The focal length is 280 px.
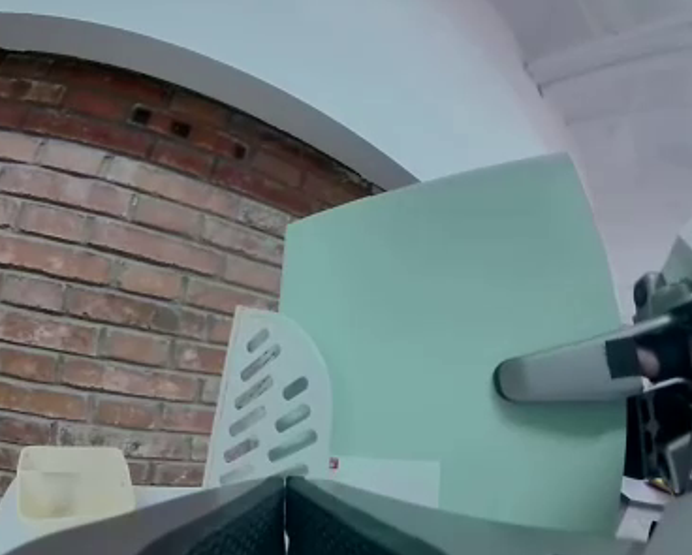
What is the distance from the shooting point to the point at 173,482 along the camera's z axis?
367mm

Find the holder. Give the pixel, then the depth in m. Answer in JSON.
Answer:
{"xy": [267, 409], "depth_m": 0.178}

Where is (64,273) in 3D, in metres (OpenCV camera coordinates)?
(-0.425, -0.031, 0.311)

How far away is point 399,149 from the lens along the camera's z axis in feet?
1.962

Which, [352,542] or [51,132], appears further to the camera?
[51,132]

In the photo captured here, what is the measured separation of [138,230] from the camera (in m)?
0.394

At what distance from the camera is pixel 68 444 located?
10.43 inches

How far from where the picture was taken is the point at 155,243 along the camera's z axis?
40.9 cm

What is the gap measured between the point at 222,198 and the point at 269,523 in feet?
1.717

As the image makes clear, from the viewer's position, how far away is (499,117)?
1.020 m

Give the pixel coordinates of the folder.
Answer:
(454, 332)

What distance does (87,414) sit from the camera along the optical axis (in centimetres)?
29.8

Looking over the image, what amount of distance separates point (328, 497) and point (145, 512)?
6.0 cm

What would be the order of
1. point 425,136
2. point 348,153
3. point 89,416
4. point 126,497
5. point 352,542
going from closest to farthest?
point 352,542, point 126,497, point 89,416, point 348,153, point 425,136

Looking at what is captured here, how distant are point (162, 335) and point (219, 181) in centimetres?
30.0

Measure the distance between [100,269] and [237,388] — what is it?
13.96 inches

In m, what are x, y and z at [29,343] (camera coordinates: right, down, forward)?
(-0.476, 0.073, 0.258)

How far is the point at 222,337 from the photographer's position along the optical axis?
18.40 inches

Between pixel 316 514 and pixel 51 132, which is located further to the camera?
pixel 51 132
